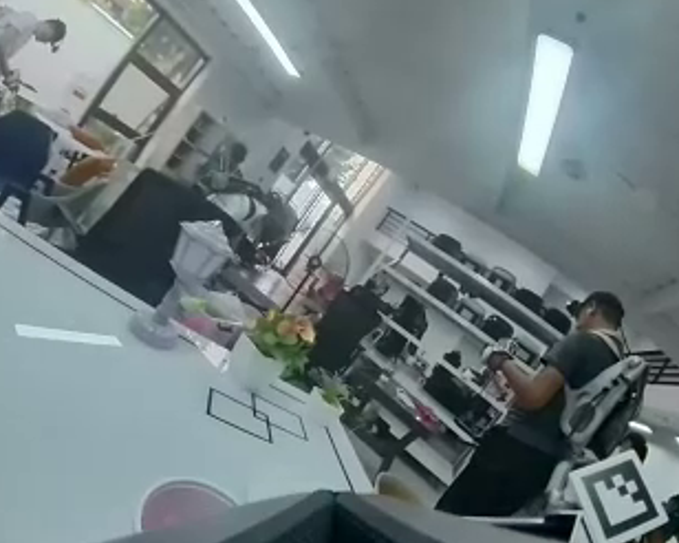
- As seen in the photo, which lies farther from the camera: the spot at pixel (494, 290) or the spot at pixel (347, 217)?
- The spot at pixel (347, 217) sits farther back.
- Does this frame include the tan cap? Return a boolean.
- false
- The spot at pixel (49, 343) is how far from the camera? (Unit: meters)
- That's 0.271 meters.
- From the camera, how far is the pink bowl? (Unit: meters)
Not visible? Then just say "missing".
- 0.154 meters from the camera.
